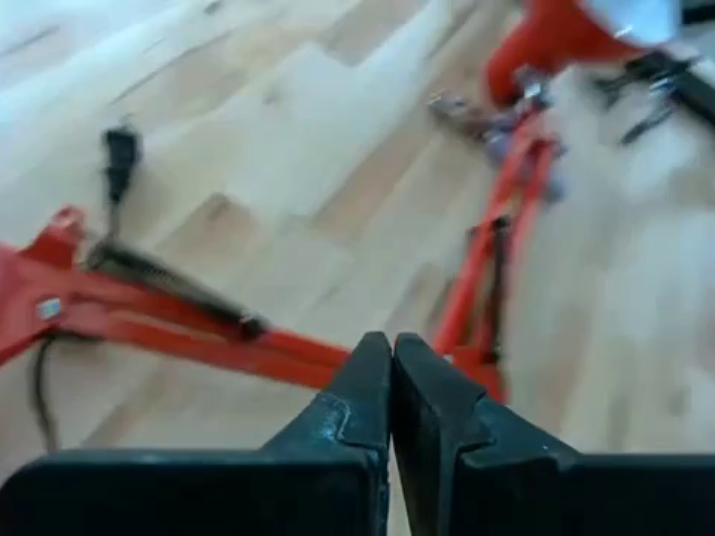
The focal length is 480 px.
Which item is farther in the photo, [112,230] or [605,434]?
[605,434]

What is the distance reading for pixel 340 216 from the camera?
0.330 meters

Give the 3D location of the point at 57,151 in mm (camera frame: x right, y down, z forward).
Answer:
(-176, -68, 278)

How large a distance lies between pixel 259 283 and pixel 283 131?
12.5 cm

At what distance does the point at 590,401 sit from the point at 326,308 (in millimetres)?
196

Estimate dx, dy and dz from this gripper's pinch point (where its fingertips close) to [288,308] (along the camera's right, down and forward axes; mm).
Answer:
(-49, 4, 174)

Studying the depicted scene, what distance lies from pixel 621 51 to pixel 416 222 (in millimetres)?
219

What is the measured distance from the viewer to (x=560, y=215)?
1.374 ft

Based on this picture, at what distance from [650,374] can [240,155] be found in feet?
1.122

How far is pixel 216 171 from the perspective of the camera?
1.020 feet

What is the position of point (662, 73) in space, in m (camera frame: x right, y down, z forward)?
(0.387, -0.247, 0.616)

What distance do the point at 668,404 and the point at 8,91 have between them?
1.618 feet

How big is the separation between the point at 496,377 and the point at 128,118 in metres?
0.287

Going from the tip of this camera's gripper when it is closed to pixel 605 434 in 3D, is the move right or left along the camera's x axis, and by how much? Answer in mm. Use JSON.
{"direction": "right", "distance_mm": 159}

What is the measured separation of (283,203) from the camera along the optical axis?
1.045 feet

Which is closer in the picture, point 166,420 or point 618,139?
point 166,420

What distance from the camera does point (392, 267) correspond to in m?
0.326

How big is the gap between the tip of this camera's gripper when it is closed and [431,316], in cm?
21.3

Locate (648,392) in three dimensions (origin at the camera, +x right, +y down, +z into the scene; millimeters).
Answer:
(216, 92, 357)

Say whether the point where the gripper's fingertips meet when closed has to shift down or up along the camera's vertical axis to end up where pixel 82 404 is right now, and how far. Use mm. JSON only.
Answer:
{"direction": "down", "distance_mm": 44}

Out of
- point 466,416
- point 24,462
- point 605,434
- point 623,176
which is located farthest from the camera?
point 623,176

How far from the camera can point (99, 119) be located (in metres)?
0.298

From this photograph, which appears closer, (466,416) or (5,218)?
(466,416)

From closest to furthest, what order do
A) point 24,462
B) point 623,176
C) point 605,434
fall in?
point 24,462 < point 605,434 < point 623,176

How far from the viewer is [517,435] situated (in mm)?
61

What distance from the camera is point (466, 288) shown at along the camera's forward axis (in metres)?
0.325

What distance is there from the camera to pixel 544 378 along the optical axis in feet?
1.075
